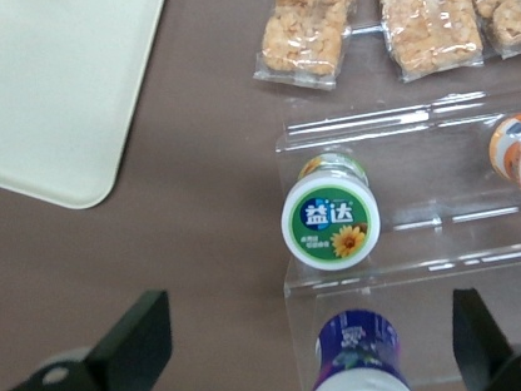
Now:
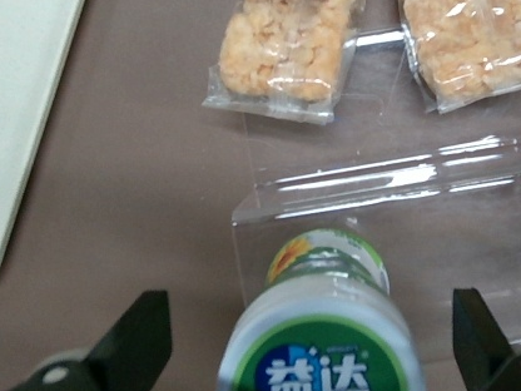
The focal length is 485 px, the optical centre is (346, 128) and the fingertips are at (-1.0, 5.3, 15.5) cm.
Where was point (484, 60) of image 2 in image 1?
[432, 48]
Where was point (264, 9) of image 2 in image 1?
[290, 14]
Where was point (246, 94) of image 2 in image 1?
[279, 70]
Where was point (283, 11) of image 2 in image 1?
[302, 14]
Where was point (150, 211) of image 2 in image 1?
[213, 146]
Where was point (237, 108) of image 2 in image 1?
[274, 79]
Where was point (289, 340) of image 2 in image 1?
[315, 196]
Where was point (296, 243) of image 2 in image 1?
[314, 161]
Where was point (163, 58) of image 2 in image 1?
[218, 42]
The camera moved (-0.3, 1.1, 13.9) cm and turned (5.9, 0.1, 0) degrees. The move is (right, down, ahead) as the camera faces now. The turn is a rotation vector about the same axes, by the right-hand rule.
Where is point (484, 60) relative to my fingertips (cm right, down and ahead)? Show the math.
Same point in image 1: (432, 48)
Lens distortion: small
Corrected for the turn = (432, 48) rotated by (-5.9, -0.1, 0) degrees = (430, 99)
Parallax in x = 430 - 484 = -54 px
Pixels from centre = 430 - 346 = 84 px
Depth = (focal length * move right - pixels from centre * move ahead) / parallax = (485 * (-0.3) - 84 * 13.9) / (-54) = (-145.5 - 1167.6) / (-54) = -1313.1 / (-54) = 24.3 cm
Right of the camera = (x - centre x) * depth / focal length = (484 - 346) * 24.3 / 485 = 6.9 cm
Down from the camera = (y - centre y) * depth / focal length = (60 - 128) * 24.3 / 485 = -3.4 cm
From the fingertips = (right, down, depth) - fingertips = (6.9, -3.4, 24.3) - (-1.0, 5.3, 15.5) = (7.9, -8.7, 8.8) cm
Between the fingers? no
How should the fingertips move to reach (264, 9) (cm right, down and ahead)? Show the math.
Same point in image 1: (290, 14)
Lens distortion: small
Corrected for the turn = (290, 14) rotated by (-5.9, -0.1, 0) degrees = (290, 66)
Parallax in y = 66 - 9 = 57 px
Pixels from centre = 66 - 128 = -62 px
Depth = (focal length * move down - pixels from centre * move ahead) / parallax = (485 * 1.1 - (-62) * 13.9) / 57 = (533.5 - (-861.8)) / 57 = 1395.3 / 57 = 24.5 cm
Right of the camera = (x - centre x) * depth / focal length = (264 - 346) * 24.5 / 485 = -4.1 cm
Down from the camera = (y - centre y) * depth / focal length = (9 - 128) * 24.5 / 485 = -6.0 cm
From the fingertips = (right, down, depth) - fingertips = (-4.1, -6.0, 24.5) - (-1.0, 5.3, 15.5) = (-3.1, -11.3, 9.0) cm
Between the fingers? no
